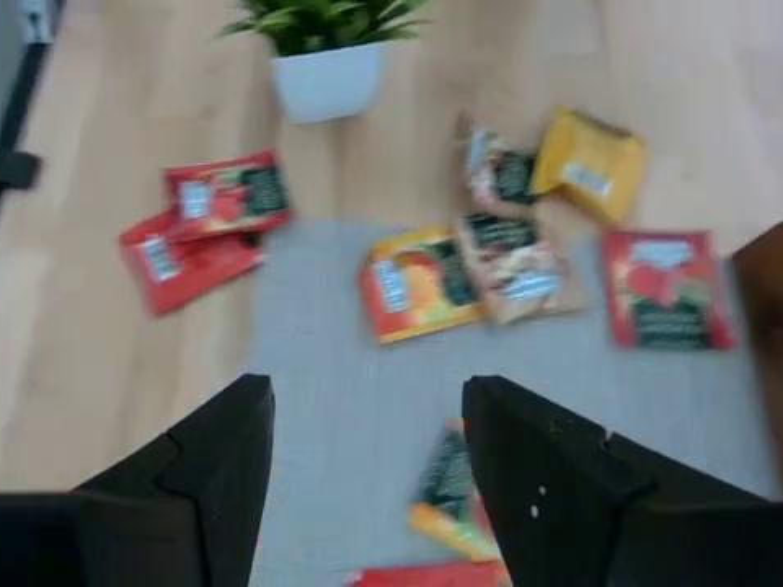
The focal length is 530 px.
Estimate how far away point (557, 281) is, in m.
0.313
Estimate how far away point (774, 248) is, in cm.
28.6
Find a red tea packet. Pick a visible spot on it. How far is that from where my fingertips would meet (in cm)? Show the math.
Where the fingertips would meet: at (369, 388), depth ≈ 10.9 cm
Red tea packet: at (229, 193), depth ≈ 33.8 cm
Forward = object depth - fingertip depth = 33.8 - 10.9 = 22.9 cm
Right of the fingertips ≈ -6.6 cm
Down from the fingertips ≈ -8.5 cm
Straight-line distance = √(forward² + right² + down²) = √(22.9² + (-6.6)² + (-8.5)²) = 25.3 cm
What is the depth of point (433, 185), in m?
0.347
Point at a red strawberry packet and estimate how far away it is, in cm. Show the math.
Position in the image: (664, 292)
Edges: (606, 290), (721, 290)
Size in the image = 721 - 606 = 115 px
Physical size ≈ 6.7 cm
Depth = focal length × physical size / size in the image = 530 × 6.7 / 115 = 30.9 cm
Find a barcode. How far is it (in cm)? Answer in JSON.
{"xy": [157, 255], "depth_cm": 32.8}
